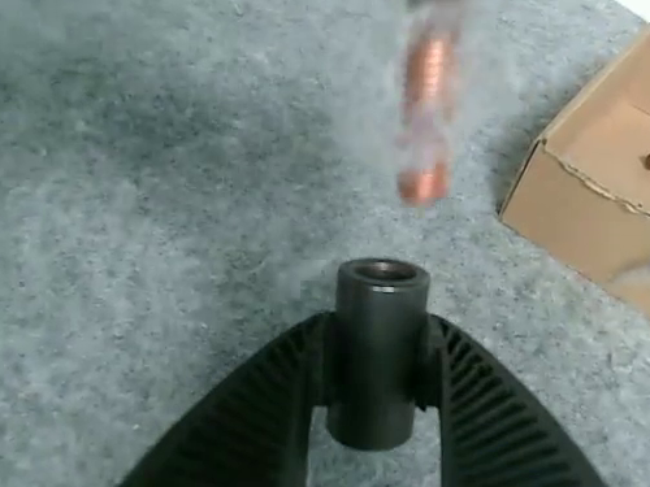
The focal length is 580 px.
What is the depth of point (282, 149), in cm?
27.1
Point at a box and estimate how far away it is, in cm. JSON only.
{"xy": [602, 230], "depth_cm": 24.0}
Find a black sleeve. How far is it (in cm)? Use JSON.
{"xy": [380, 342], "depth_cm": 11.1}
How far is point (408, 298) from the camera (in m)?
0.111
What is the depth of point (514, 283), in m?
0.248
